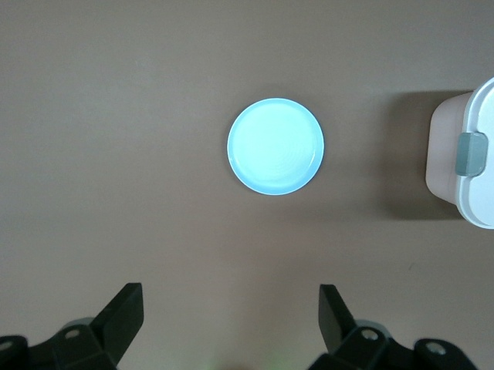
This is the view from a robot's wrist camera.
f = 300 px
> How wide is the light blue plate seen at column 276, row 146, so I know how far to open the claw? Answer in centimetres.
Roughly 18.6 centimetres.
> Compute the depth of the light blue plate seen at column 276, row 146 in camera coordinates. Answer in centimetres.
It's 58.8 centimetres away.
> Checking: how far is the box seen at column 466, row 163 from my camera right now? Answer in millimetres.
It's 443 millimetres away.
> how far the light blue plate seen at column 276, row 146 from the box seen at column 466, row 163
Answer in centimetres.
About 31.0 centimetres apart.
